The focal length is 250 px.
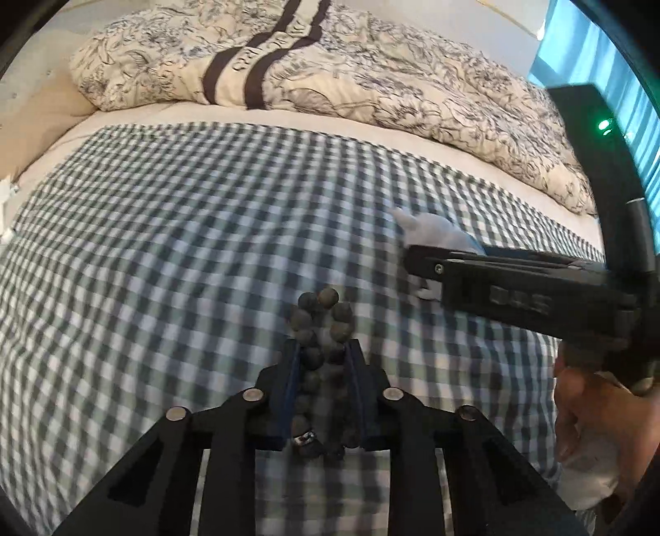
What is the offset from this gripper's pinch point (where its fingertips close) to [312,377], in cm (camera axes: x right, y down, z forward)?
(-0.4, 1.4, -0.5)

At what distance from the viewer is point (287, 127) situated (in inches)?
10.89

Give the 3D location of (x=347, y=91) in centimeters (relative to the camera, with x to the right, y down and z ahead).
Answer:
(4.2, -29.6, 30.9)

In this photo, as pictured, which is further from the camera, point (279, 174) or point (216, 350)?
point (279, 174)

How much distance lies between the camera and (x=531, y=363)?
14.4 centimetres

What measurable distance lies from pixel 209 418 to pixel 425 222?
15.9 centimetres

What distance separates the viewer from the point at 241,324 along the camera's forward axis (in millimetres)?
137

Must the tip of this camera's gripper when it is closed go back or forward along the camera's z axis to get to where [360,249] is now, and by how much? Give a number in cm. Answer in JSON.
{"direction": "forward", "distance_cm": 4.8}

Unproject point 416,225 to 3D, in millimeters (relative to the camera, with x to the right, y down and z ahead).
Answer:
(64, -38, 157)

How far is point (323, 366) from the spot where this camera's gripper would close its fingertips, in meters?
0.010

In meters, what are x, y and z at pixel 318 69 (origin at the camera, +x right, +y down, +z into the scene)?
(-0.003, -0.359, 0.316)

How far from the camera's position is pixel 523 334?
15.8 cm

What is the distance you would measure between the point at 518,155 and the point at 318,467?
538 mm

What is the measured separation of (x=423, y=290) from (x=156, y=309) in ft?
0.575

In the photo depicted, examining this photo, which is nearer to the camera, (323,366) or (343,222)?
(323,366)

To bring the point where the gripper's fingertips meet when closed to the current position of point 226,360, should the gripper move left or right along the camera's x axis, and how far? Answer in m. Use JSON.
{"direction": "left", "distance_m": 0.050}

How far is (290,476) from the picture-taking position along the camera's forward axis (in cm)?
9.7

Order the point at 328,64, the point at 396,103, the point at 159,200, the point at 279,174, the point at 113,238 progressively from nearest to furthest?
the point at 113,238, the point at 159,200, the point at 279,174, the point at 396,103, the point at 328,64

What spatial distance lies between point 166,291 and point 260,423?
11.5 centimetres

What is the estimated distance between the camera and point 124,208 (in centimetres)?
17.4

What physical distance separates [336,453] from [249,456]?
0.231 ft

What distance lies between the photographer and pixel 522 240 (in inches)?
9.09

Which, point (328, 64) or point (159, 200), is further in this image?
point (328, 64)

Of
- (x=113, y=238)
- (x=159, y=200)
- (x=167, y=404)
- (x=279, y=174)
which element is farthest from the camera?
(x=279, y=174)

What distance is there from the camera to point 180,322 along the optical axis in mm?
132

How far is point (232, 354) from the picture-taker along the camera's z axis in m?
0.128

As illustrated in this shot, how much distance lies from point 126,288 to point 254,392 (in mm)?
128
